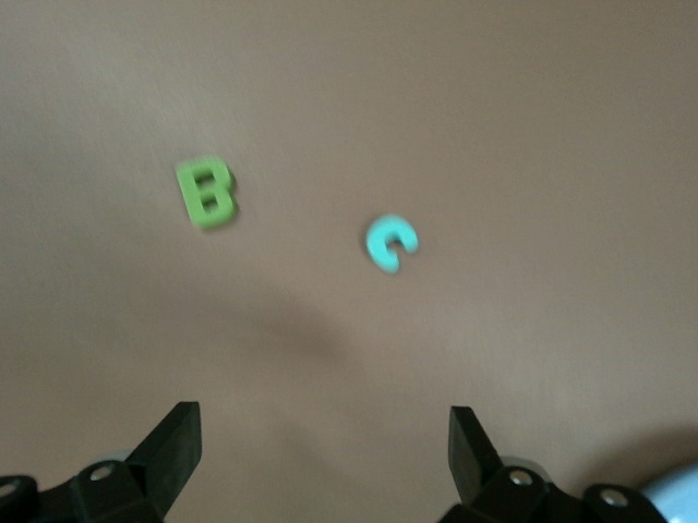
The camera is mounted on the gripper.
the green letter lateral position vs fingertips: left 6.2 cm
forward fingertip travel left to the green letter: 5.4 cm
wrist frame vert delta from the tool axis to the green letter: up 9.9 cm
